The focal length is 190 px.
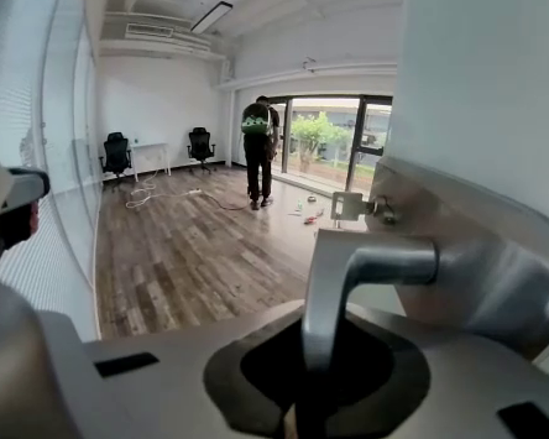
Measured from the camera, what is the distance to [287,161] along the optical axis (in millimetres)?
4216

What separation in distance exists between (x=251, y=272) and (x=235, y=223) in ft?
2.954

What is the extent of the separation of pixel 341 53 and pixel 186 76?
3.830 metres

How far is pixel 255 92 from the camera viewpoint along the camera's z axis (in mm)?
3946

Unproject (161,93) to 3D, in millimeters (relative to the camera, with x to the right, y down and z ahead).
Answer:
(-2838, -2877, 3731)

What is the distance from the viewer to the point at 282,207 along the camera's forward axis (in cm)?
274.4

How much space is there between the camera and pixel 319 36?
2.239 m

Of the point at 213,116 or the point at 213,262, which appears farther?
the point at 213,116

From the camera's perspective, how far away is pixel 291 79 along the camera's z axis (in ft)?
10.511

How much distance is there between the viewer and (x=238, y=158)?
5065 mm

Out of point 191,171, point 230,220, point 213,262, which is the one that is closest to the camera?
point 213,262

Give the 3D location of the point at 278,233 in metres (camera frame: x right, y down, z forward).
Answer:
(0.045, 0.152, 2.092)

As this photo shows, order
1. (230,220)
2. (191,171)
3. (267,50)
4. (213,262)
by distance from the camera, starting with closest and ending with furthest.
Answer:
(213,262), (230,220), (267,50), (191,171)

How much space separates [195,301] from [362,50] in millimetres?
3485

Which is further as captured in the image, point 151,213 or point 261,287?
point 151,213

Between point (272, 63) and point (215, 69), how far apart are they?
2032 mm

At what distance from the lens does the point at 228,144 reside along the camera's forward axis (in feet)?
16.335

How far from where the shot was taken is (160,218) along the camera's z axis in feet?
7.736

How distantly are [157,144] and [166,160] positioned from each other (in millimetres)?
447

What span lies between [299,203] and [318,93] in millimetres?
2091

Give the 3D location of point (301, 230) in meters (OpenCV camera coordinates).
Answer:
(0.302, 0.130, 2.136)

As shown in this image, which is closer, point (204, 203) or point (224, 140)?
point (204, 203)

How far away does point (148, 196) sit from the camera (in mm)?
3064
